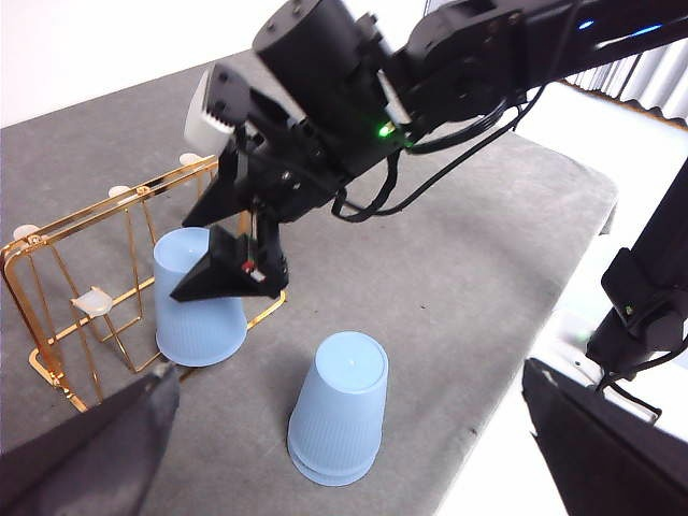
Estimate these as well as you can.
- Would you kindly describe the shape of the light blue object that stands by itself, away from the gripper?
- It is a rounded, tapered cylinder that is narrower at the top than at the base.
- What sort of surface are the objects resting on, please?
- A grey tabletop
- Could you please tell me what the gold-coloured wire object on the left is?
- It is a gold wire rack or holder.
- Depth comparison between pixel (155,70) and the desk at (452,280): which is farther?
- pixel (155,70)
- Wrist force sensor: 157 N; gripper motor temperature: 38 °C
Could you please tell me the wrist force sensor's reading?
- 157 N
